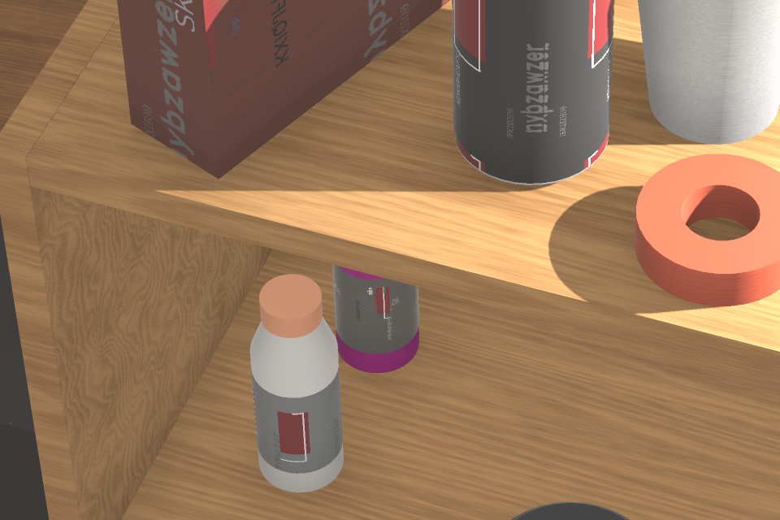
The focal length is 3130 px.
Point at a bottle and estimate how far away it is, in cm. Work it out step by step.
Location: (296, 387)
Opposite edges: (253, 385), (339, 380)
Size in the image = sqrt((339 - 253)**2 + (385 - 380)**2) = 86 px
Real size ~ 4.2 cm
Depth = focal length * real size / size in the image = 3130 * 4.2 / 86 = 152.9 cm
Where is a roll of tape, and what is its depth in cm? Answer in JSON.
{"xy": [700, 257], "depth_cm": 125.2}
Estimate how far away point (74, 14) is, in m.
3.41
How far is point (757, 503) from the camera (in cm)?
155.8
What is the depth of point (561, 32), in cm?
124.4
